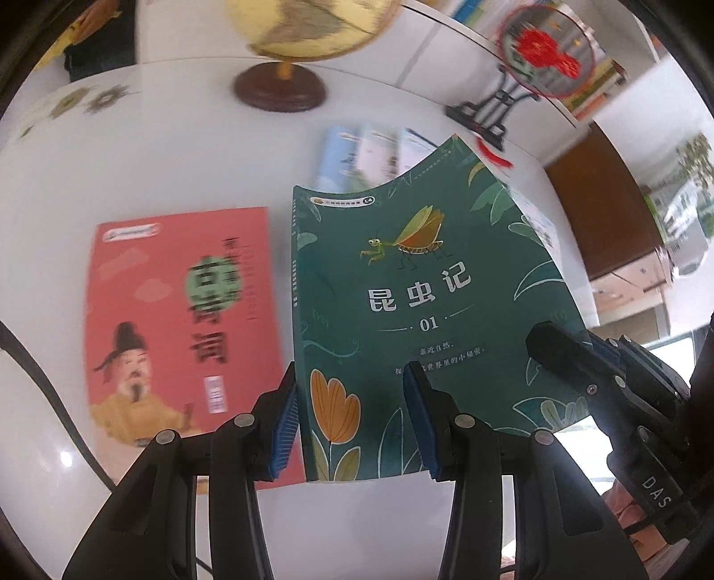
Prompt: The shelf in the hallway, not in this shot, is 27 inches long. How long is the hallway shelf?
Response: The hallway shelf is 27 inches long.

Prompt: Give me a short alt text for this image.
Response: Robot grippers handling books on a white table with a globe in the background.

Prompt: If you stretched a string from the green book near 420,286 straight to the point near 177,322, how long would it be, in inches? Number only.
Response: 6.7

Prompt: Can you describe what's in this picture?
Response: A wrist-camera view of a white tabletop with a green book and a red book with Chinese titles, a globe on a stand behind them, and black gripper parts in the foreground.

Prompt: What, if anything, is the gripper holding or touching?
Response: A black gripper at the right is holding the green book by its edge.

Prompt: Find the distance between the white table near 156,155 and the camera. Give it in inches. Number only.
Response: 8.0

